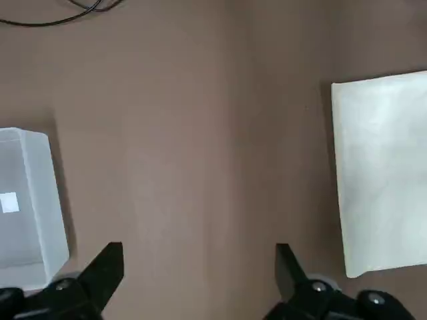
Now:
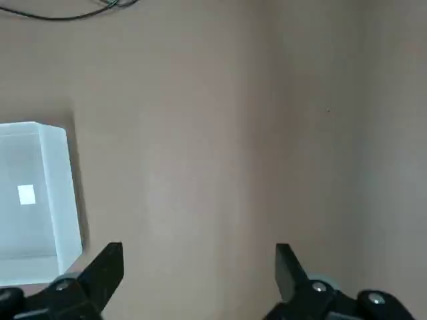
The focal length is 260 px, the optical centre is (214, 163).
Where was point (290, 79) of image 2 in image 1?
[269, 79]
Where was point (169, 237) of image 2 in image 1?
[157, 238]
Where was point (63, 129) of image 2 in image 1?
[45, 135]
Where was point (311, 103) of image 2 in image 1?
[289, 102]
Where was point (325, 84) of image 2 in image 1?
[302, 83]
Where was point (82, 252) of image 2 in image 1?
[69, 258]
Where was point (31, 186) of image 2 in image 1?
[14, 193]
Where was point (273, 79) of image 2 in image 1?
[252, 80]
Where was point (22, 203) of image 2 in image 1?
[4, 211]
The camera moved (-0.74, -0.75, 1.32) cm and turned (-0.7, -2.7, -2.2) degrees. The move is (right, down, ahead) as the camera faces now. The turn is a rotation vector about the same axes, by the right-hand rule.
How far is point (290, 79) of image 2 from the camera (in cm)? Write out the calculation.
Same point in image 1: (269, 79)
Lens distortion: small
Without the rotation = (269, 79) rotated by (0.7, 2.7, 2.2) degrees = (285, 77)
Disparity in x = 285 − 290 = -5 px, too small to triangulate
Depth by eye ≈ 57.5 cm
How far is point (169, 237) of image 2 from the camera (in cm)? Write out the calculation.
Same point in image 1: (157, 238)
Lens distortion: small
Without the rotation = (157, 238) rotated by (0.7, 2.7, 2.2) degrees = (167, 232)
Disparity in y = 232 − 237 = -5 px, too small to triangulate
Depth by eye ≈ 61.6 cm
